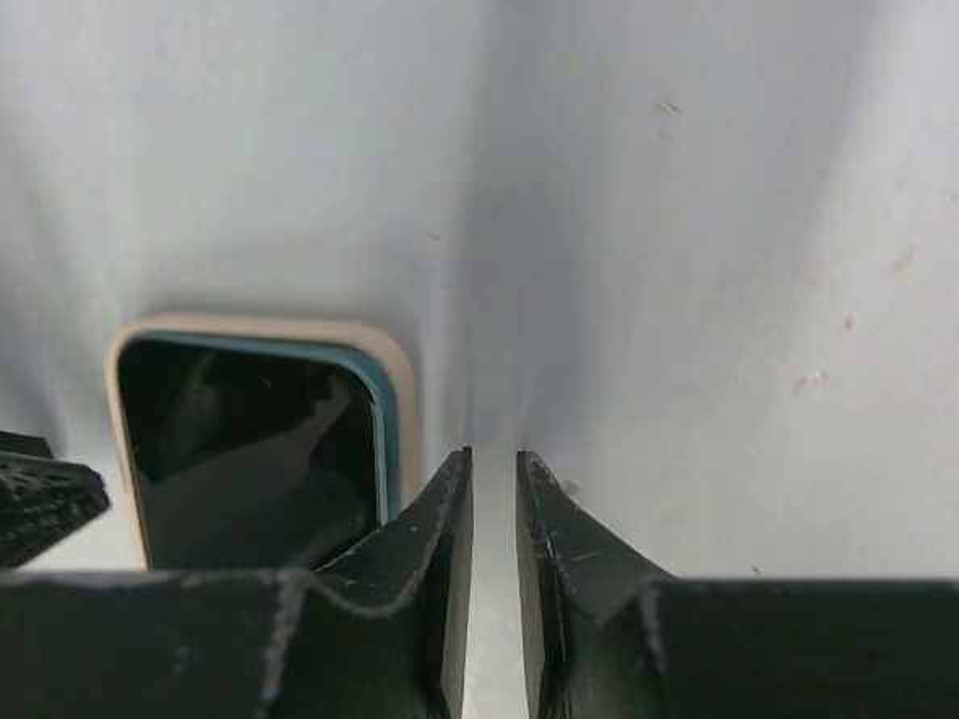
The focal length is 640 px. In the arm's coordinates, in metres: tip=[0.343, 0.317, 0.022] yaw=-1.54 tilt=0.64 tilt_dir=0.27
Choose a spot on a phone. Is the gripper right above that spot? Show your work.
Phone: pixel (270, 442)
Going straight down, the gripper lands at: (497, 458)
Error right in the image: about -0.051 m
Error up in the image: about 0.007 m
Image right, in the arm's axes = (cos(yaw), sin(yaw)) = (cos(-1.54), sin(-1.54)) = (0.031, -1.000)
Image up, in the arm's axes = (-sin(yaw), cos(yaw)) = (1.000, 0.031)
Move = error right * image right + error up * image up = -0.051 * (0.031, -1.000) + 0.007 * (1.000, 0.031) = (0.005, 0.051) m
New position = tip + move = (0.343, 0.317) + (0.005, 0.051) = (0.348, 0.368) m
Distance to move = sqrt(0.005^2 + 0.051^2) = 0.051 m
Lined up (within 0.02 m)? 0.051 >= 0.02, so no
